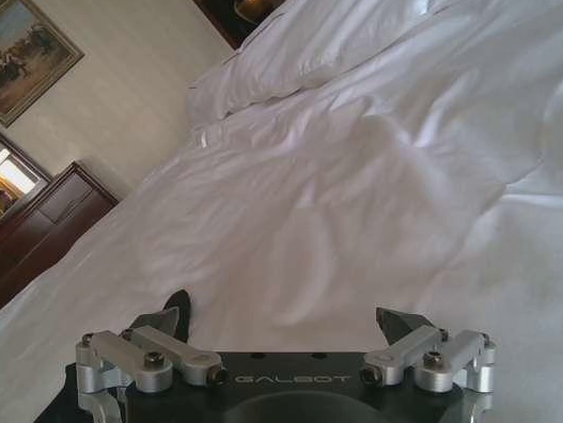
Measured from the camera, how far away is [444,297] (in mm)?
216

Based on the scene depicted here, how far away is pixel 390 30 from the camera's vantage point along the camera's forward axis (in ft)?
1.746

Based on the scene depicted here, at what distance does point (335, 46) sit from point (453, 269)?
48.8cm

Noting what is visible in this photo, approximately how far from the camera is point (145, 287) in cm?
56.2

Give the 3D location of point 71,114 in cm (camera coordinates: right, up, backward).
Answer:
(-159.2, 73.2, -308.6)

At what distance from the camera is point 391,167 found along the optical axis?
326 millimetres

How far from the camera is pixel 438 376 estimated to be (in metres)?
0.116

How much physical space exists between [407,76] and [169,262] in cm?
38.1

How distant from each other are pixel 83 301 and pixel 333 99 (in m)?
0.540

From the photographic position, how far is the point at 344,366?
13.0 cm

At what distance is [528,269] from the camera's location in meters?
0.198

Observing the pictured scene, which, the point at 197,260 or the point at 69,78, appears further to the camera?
the point at 69,78

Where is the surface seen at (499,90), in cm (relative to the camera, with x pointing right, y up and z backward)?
(14.8, 8.3, -29.4)

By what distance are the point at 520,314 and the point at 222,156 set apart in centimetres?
68.4

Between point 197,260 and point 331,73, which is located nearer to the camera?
point 197,260

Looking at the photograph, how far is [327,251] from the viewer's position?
310 mm

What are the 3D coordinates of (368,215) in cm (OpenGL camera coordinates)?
(6.2, -0.3, -30.5)

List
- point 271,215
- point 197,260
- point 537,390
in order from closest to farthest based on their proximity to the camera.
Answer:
point 537,390 → point 271,215 → point 197,260

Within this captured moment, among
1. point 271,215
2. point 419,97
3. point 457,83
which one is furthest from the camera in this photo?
point 271,215

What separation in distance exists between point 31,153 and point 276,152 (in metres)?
3.040

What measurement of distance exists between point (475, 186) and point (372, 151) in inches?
4.92

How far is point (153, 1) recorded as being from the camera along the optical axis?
3208mm
